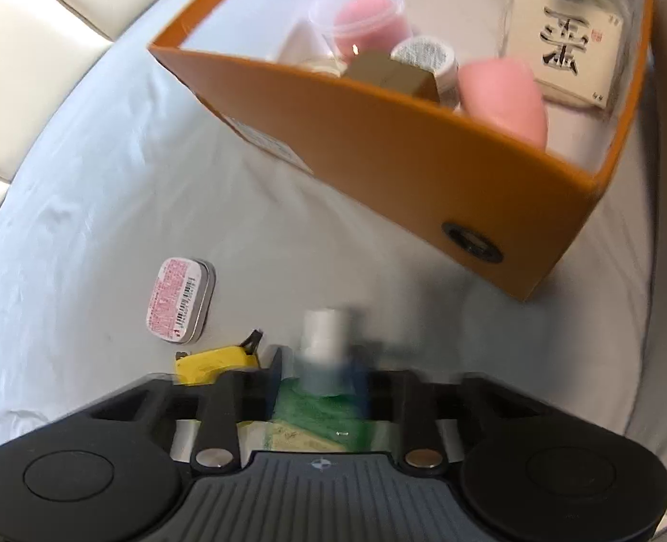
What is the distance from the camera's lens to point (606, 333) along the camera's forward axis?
0.139 meters

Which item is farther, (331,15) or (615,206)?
(331,15)

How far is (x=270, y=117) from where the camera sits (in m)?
0.158

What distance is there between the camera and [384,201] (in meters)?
0.173

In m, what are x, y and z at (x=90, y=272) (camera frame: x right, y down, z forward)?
(-0.260, 0.002, 0.317)

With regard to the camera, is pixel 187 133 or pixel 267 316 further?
pixel 187 133

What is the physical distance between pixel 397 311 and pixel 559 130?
14.9 centimetres

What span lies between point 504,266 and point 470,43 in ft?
0.615

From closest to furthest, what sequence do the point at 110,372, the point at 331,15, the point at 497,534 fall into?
the point at 497,534 → the point at 331,15 → the point at 110,372

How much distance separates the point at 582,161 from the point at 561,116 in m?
0.034

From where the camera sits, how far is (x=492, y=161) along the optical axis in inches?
3.12

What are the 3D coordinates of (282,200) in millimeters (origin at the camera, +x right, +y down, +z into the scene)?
(-34, -48, 236)

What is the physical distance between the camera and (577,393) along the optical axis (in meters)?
0.138

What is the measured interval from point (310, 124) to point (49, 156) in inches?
27.84

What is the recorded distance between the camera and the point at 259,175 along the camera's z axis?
251 mm

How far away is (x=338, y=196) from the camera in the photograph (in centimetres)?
22.0

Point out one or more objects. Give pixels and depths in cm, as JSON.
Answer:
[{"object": "white sheet", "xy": [94, 218], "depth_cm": 34.5}, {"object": "green spray bottle", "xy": [319, 404], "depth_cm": 12.8}, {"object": "orange box", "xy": [414, 165], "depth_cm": 11.2}]

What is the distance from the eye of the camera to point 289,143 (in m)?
0.183
